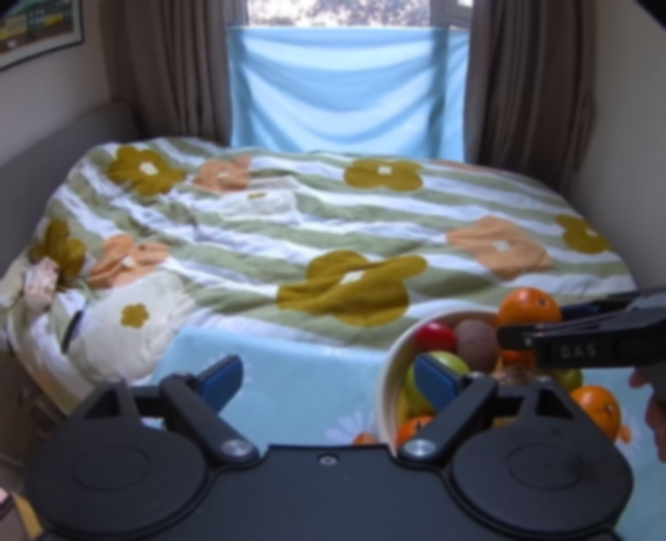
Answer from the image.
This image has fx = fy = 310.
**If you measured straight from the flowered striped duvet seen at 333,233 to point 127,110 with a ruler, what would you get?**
Approximately 1.289m

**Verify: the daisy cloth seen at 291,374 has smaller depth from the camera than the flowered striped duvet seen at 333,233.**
Yes

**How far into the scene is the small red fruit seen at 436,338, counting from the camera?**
Approximately 0.250m

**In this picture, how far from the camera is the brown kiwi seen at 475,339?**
Approximately 0.246m

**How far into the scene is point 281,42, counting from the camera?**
Approximately 1.065m

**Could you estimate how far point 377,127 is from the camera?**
Approximately 1.295m

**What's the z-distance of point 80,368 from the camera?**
Approximately 0.491m

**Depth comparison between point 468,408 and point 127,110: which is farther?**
Point 127,110

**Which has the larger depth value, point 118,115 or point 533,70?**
Point 118,115

